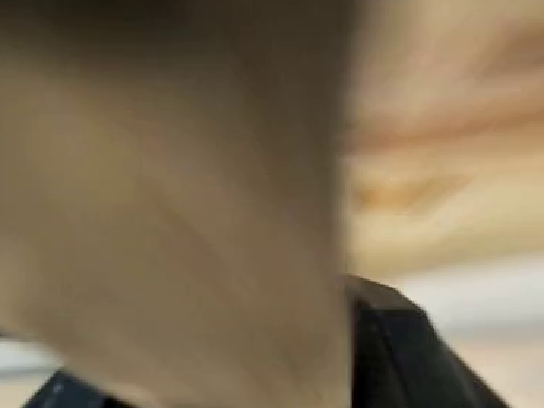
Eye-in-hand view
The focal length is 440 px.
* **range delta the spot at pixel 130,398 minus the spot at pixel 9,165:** 24 millimeters.
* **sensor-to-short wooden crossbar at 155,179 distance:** 42 millimeters.
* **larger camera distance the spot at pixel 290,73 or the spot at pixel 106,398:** The spot at pixel 106,398.
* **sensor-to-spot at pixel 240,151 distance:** 41 millimeters.
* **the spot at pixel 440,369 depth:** 60 millimeters.
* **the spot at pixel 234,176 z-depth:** 43 millimeters.
